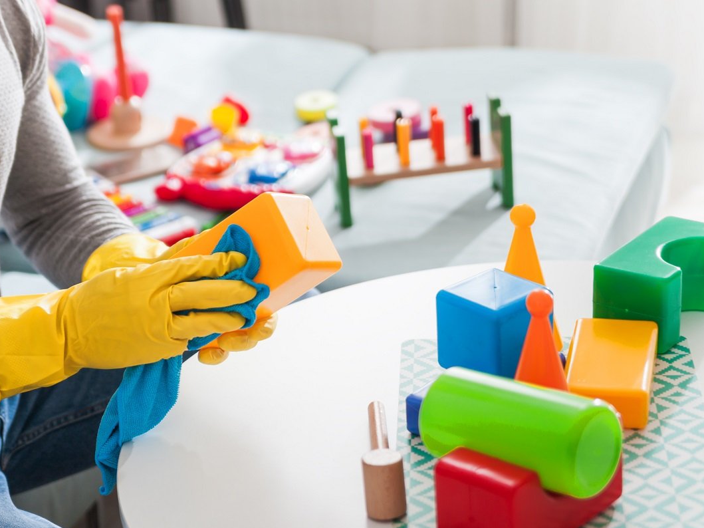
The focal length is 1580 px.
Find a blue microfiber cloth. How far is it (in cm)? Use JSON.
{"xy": [165, 375], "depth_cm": 144.7}
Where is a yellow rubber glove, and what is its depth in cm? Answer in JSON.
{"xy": [102, 321], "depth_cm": 141.9}
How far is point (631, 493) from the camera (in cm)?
129.9
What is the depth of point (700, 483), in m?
1.298
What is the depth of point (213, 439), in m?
1.432
